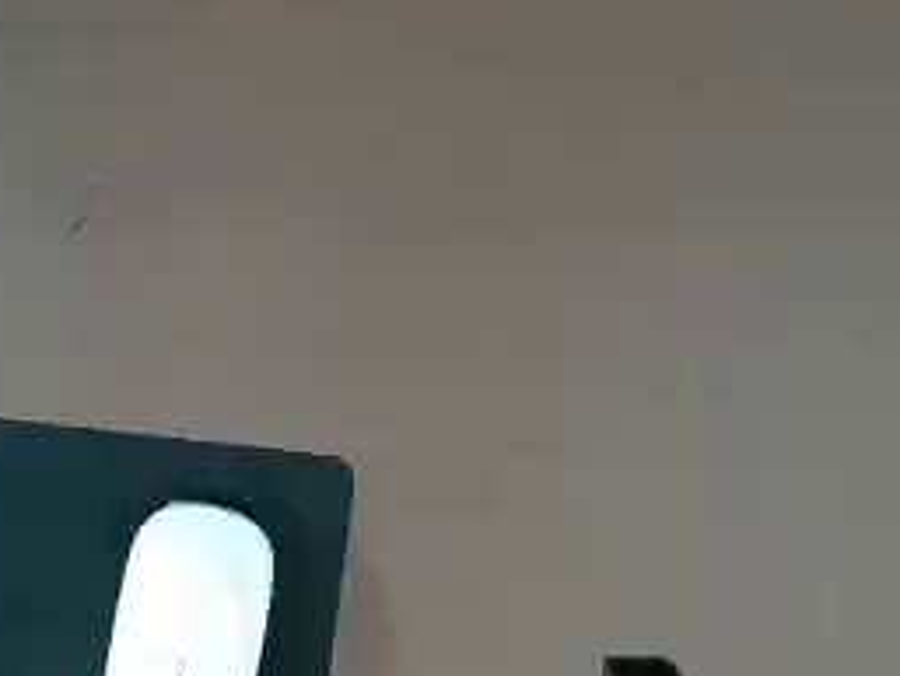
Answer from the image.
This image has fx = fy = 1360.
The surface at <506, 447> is 0 mm above the tabletop.
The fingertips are 381 mm off the tabletop.
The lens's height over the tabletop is 532 mm.
